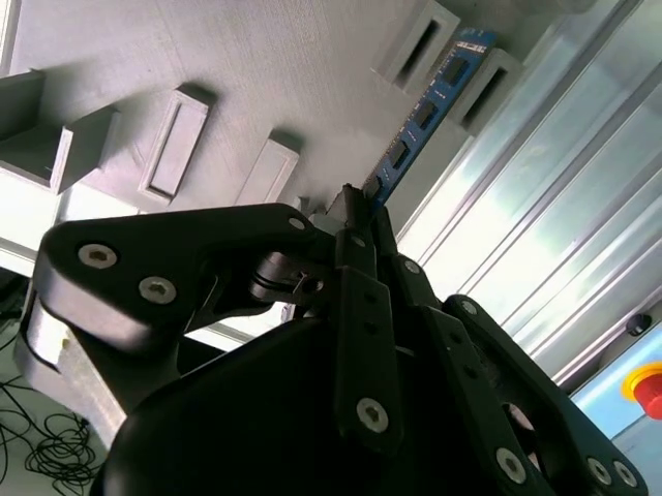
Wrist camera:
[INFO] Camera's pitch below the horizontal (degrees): 59
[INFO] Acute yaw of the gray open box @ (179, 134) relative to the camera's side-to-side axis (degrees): 60
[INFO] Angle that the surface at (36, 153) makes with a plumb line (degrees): 4
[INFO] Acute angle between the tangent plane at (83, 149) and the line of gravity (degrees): 2
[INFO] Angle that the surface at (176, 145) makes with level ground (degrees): 3
